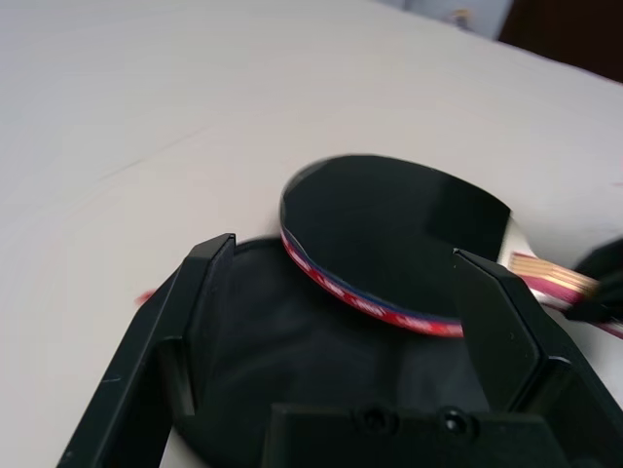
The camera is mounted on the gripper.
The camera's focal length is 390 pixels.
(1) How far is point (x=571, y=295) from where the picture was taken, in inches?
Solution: 8.9in
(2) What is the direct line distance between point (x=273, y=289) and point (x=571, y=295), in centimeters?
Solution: 18.5cm
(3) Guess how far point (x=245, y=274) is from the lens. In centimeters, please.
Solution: 27.0cm
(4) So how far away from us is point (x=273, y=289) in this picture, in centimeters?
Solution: 26.3cm
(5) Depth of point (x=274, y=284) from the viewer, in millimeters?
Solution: 265mm
